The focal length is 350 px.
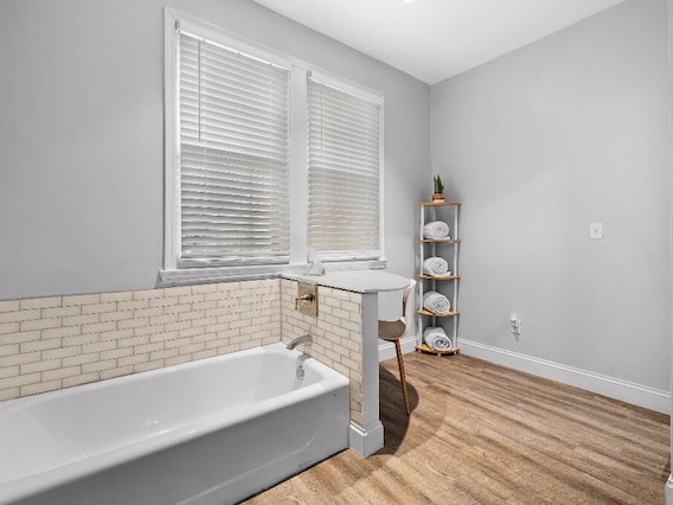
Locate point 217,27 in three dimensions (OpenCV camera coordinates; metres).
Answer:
(-0.76, -1.43, 2.20)

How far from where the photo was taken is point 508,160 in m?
3.17

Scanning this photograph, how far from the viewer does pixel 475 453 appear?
1903 millimetres

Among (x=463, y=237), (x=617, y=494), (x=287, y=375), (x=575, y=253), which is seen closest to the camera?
(x=617, y=494)

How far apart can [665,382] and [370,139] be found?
282 centimetres

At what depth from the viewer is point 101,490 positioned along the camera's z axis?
3.88ft

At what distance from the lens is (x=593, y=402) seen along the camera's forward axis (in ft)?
8.33

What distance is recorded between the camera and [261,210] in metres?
2.47

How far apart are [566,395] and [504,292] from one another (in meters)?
0.93

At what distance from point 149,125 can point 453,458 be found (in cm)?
250

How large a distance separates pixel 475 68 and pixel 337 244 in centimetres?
221

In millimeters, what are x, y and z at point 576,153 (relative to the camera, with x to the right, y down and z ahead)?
(1865, -771, 2761)

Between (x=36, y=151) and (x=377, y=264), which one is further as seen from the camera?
(x=377, y=264)

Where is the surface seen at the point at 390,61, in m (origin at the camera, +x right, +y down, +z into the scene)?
(0.50, -1.80, 3.28)

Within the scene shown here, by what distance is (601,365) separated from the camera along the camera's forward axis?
2671 millimetres

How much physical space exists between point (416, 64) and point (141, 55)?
96.0 inches

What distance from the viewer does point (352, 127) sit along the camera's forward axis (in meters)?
3.07

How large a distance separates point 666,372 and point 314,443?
2.40 metres

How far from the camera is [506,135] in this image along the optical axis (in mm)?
3183

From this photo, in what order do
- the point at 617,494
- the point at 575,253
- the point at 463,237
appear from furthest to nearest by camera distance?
the point at 463,237 > the point at 575,253 > the point at 617,494

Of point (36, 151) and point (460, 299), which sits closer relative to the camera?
point (36, 151)

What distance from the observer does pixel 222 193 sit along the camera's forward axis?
89.4 inches

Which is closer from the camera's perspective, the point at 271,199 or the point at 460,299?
the point at 271,199
